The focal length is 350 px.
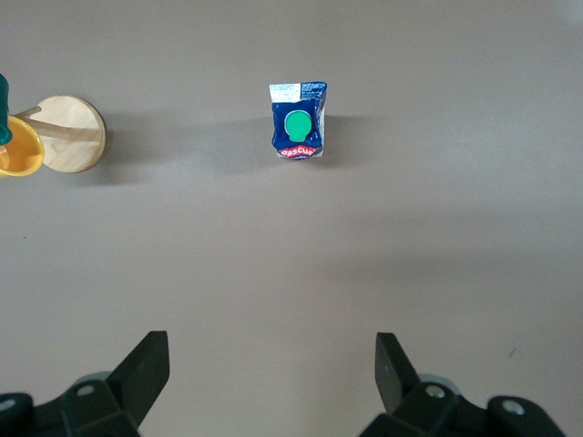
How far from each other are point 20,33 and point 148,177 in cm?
31.8

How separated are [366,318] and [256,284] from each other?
210mm

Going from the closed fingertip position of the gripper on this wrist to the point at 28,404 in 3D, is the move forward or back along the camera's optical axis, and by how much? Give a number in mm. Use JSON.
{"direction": "back", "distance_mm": 62}

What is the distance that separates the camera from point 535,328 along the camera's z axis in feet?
2.10

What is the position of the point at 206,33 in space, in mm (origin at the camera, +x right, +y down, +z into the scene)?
(-148, -319, 591)

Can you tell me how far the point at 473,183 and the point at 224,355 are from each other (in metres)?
0.55

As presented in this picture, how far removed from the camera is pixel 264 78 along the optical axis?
1.962ft

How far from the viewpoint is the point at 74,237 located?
635 mm

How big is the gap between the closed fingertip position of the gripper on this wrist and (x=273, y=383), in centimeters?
55.4

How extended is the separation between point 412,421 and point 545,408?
78.1cm

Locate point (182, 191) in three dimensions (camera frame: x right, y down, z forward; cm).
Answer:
(-19.7, -5.4, 62.2)

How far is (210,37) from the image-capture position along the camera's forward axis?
1.941 feet

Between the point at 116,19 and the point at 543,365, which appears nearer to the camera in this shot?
the point at 116,19

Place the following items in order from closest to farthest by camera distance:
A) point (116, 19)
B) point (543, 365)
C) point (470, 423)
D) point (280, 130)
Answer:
point (470, 423) → point (280, 130) → point (116, 19) → point (543, 365)

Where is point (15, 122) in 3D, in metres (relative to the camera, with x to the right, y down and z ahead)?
(-0.380, -0.136, 0.477)

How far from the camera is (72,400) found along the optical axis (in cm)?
10.3

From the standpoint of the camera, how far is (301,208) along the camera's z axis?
2.041ft

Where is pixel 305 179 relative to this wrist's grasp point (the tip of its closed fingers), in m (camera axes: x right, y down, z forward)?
(0.030, -0.136, 0.452)

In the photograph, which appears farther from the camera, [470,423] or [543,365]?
[543,365]

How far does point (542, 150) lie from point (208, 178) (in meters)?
0.58

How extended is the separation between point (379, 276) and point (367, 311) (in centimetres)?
6.9

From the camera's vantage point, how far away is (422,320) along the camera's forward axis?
643 millimetres

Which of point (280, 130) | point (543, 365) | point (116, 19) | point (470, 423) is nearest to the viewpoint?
point (470, 423)

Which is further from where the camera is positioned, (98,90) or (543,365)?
(543,365)

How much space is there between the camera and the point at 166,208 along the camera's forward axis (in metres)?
0.63

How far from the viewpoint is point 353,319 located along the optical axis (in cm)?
64.4

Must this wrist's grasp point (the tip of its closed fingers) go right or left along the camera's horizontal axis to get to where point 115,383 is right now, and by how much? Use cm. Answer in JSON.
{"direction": "left", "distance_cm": 4.9}
